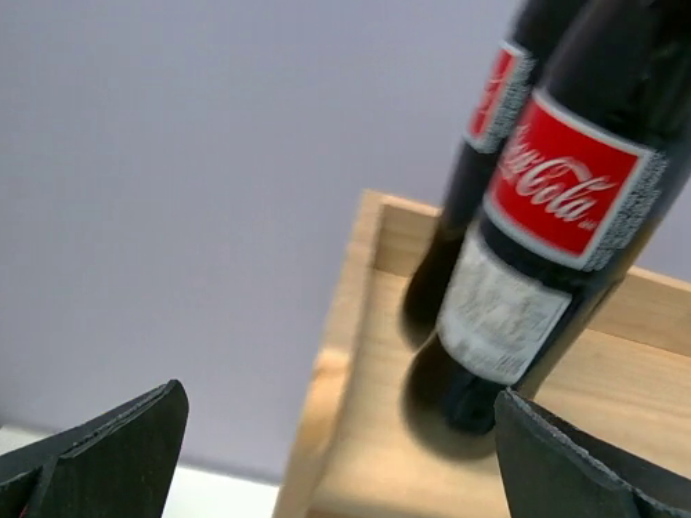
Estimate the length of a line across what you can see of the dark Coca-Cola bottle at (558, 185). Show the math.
Real span ≈ 6.1 cm
Edge pixels: (502, 154), (648, 235)
Apparent span = sqrt((648 - 502)^2 + (235 - 154)^2) = 167 px
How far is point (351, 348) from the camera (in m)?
0.25
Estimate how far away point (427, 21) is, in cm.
38.5
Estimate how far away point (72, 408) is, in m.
0.67
